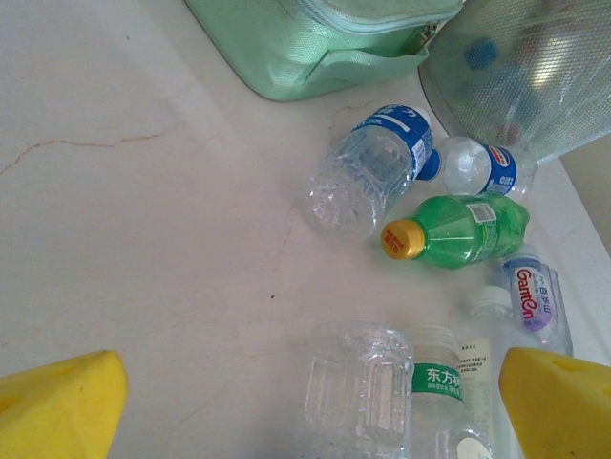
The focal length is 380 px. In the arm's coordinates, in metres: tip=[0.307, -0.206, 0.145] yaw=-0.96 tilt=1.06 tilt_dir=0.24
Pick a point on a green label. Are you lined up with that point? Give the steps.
Green label: pixel (438, 380)
Where the gripper would land, going straight down: (177, 402)
Error right in the picture ≈ 0.148 m
Error up in the picture ≈ 0.014 m
Picture right, in the arm's axes = (cos(yaw), sin(yaw)) = (cos(-0.96), sin(-0.96)) = (0.574, -0.819)
Picture up, in the arm's axes = (-sin(yaw), cos(yaw)) = (0.819, 0.574)
Move = error right × picture right + error up × picture up = 0.148 × (0.574, -0.819) + 0.014 × (0.819, 0.574) = (0.096, -0.113) m
Target = tip + move = (0.307, -0.206) + (0.096, -0.113) = (0.403, -0.319) m
Length of the move = √(0.096² + (-0.113)²) = 0.148 m
Lined up (within 0.02 m)? 0.148 ≥ 0.02, so no
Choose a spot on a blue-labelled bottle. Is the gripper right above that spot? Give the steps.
Blue-labelled bottle: pixel (368, 173)
Where the gripper would land, going straight down: (177, 402)
Error right in the picture ≈ 0.085 m
Error up in the picture ≈ 0.133 m
Picture right, in the arm's axes = (cos(yaw), sin(yaw)) = (cos(-0.96), sin(-0.96)) = (0.574, -0.819)
Picture up, in the arm's axes = (-sin(yaw), cos(yaw)) = (0.819, 0.574)
Move = error right × picture right + error up × picture up = 0.085 × (0.574, -0.819) + 0.133 × (0.819, 0.574) = (0.158, 0.007) m
Target = tip + move = (0.307, -0.206) + (0.158, 0.007) = (0.465, -0.199) m
Length of the move = √(0.158² + 0.007²) = 0.158 m
Lined up (within 0.02 m)? 0.158 ≥ 0.02, so no
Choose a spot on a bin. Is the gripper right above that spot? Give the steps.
Bin: pixel (535, 76)
Where the gripper would land, going straight down: (177, 402)
Error right in the picture ≈ 0.270 m
Error up in the picture ≈ 0.287 m
Picture right, in the arm's axes = (cos(yaw), sin(yaw)) = (cos(-0.96), sin(-0.96)) = (0.574, -0.819)
Picture up, in the arm's axes = (-sin(yaw), cos(yaw)) = (0.819, 0.574)
Move = error right × picture right + error up × picture up = 0.270 × (0.574, -0.819) + 0.287 × (0.819, 0.574) = (0.390, -0.056) m
Target = tip + move = (0.307, -0.206) + (0.390, -0.056) = (0.697, -0.262) m
Length of the move = √(0.390² + (-0.056)²) = 0.394 m
Lined up (within 0.02 m)? 0.394 ≥ 0.02, so no
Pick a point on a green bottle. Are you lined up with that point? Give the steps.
Green bottle: pixel (458, 229)
Where the gripper would land, going straight down: (177, 402)
Error right in the picture ≈ 0.177 m
Error up in the picture ≈ 0.120 m
Picture right, in the arm's axes = (cos(yaw), sin(yaw)) = (cos(-0.96), sin(-0.96)) = (0.574, -0.819)
Picture up, in the arm's axes = (-sin(yaw), cos(yaw)) = (0.819, 0.574)
Move = error right × picture right + error up × picture up = 0.177 × (0.574, -0.819) + 0.120 × (0.819, 0.574) = (0.200, -0.076) m
Target = tip + move = (0.307, -0.206) + (0.200, -0.076) = (0.507, -0.282) m
Length of the move = √(0.200² + (-0.076)²) = 0.214 m
Lined up (within 0.02 m)? 0.214 ≥ 0.02, so no
